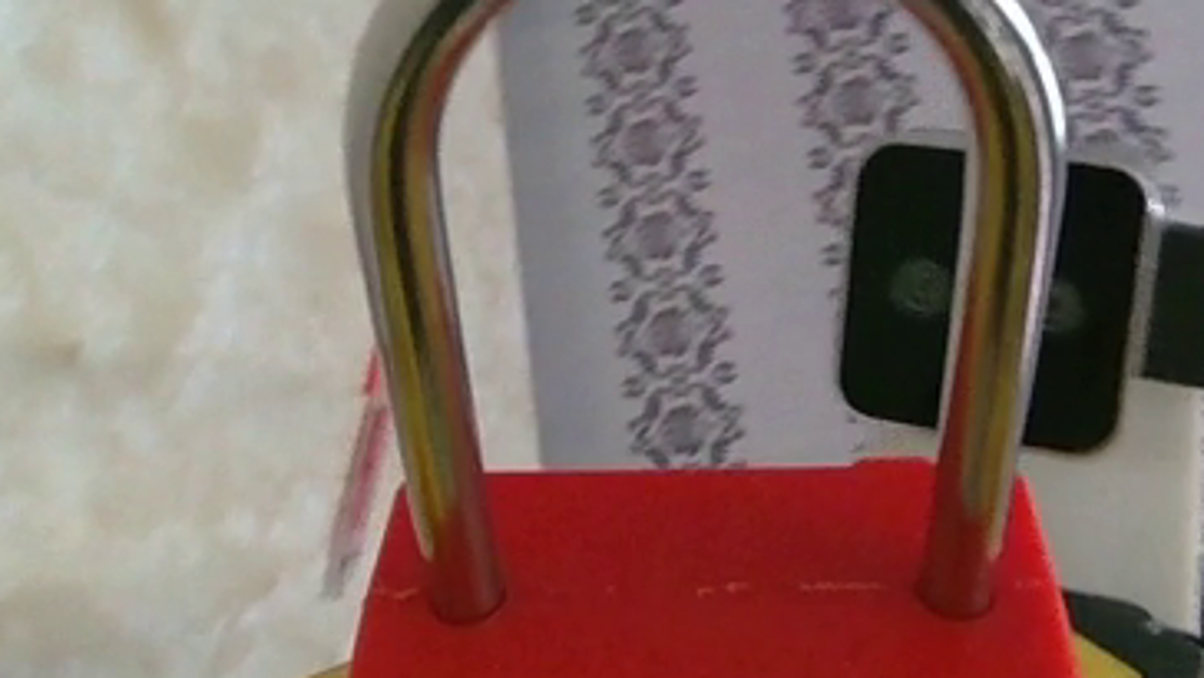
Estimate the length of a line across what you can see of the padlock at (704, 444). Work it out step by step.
Actual size: about 3.3 cm
Endpoints: (401, 444), (1017, 444)
Size in pixels = 1017 - 401 = 616 px
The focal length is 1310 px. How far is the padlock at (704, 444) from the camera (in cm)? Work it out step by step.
Depth = focal length * actual size / size in pixels = 1310 * 3.3 / 616 = 7.0 cm
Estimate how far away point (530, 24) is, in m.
0.832
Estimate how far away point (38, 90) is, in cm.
37.5
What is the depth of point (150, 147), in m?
0.424
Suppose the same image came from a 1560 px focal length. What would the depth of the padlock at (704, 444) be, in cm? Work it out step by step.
Depth = focal length * actual size / size in pixels = 1560 * 3.3 / 616 = 8.4 cm
